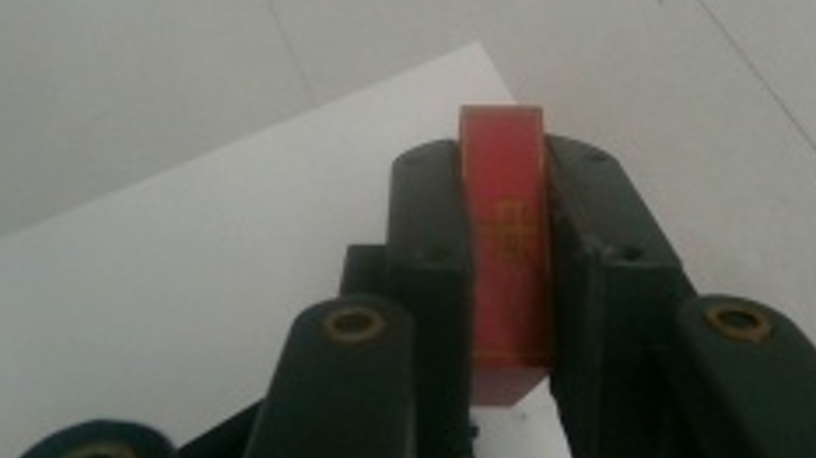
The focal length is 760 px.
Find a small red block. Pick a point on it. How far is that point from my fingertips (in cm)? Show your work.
Where the fingertips would meet: at (489, 204), depth ≈ 11.2 cm
Small red block: at (502, 242), depth ≈ 9.3 cm
Ahead = object depth - fingertip depth = 9.3 - 11.2 = -1.9 cm
Right of the fingertips ≈ 0.0 cm
Down from the fingertips ≈ 0.4 cm
Distance = √(ahead² + right² + down²) = √((-1.9)² + 0.0² + 0.4²) = 1.9 cm
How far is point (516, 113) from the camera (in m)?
0.108
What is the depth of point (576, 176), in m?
0.094
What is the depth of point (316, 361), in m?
0.066
